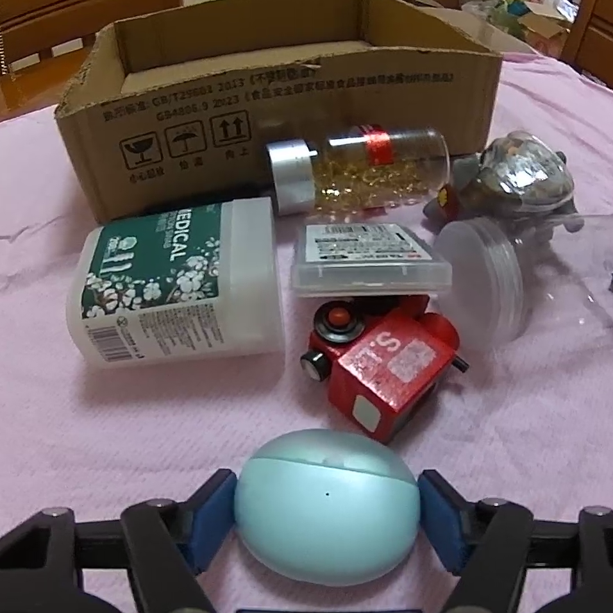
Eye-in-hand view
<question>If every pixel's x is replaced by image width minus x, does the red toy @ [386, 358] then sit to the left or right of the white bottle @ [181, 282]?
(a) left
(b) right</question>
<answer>a</answer>
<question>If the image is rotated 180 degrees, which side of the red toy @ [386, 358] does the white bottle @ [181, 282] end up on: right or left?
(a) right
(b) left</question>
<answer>a</answer>
